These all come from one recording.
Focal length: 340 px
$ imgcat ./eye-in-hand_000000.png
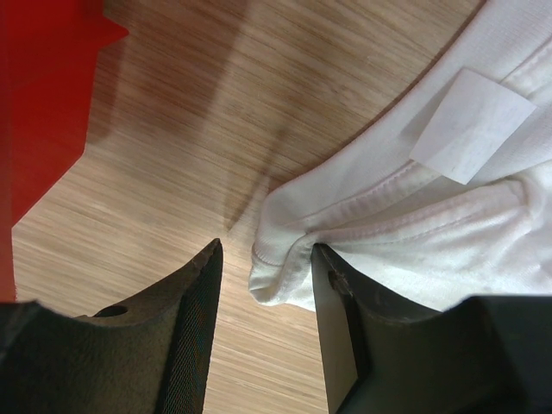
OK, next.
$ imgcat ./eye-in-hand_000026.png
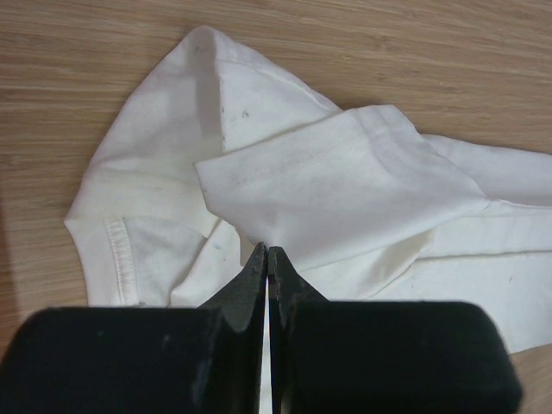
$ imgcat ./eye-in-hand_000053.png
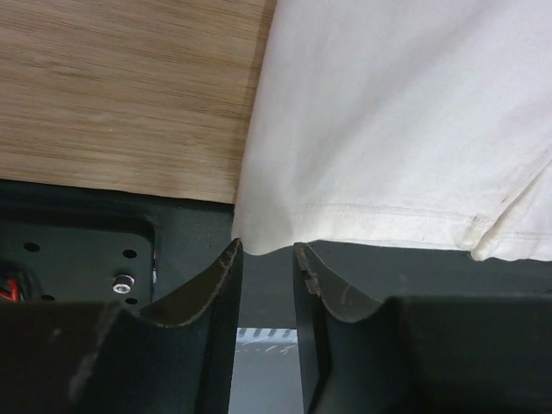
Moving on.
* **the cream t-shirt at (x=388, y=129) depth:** 0.137 m
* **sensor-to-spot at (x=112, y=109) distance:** 0.118 m
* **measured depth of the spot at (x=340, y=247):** 0.183 m
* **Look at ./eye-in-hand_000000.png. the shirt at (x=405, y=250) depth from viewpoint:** 0.140 m
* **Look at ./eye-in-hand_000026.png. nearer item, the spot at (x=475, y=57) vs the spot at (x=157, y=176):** the spot at (x=157, y=176)
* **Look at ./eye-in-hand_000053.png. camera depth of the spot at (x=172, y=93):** 0.117 m
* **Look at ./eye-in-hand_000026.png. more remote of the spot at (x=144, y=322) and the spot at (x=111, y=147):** the spot at (x=111, y=147)
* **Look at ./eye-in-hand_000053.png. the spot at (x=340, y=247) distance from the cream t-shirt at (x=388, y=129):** 0.071 m
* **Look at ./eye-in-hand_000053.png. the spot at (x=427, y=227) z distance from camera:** 0.179 m
